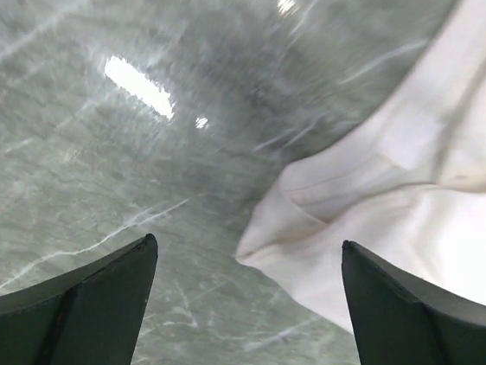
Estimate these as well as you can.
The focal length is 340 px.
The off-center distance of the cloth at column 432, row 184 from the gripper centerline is 0.106 metres right.
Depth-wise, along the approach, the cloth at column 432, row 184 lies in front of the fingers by 0.057 metres.
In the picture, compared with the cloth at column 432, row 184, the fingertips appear lower.
